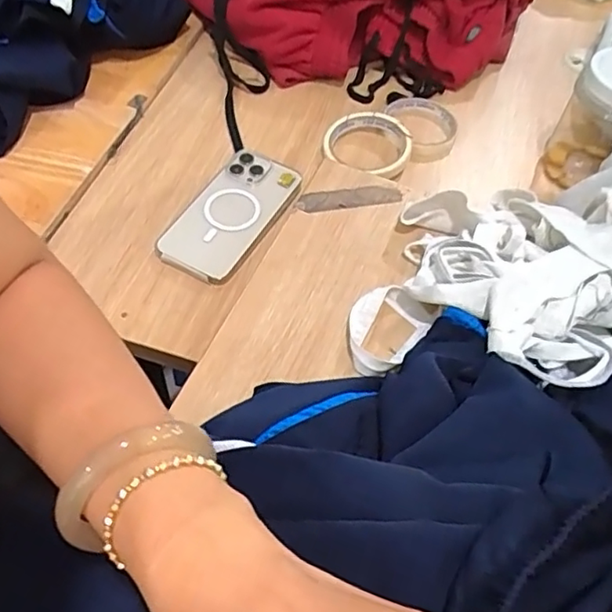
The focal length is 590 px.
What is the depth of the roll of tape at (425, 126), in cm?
69.2
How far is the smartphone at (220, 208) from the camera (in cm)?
58.3
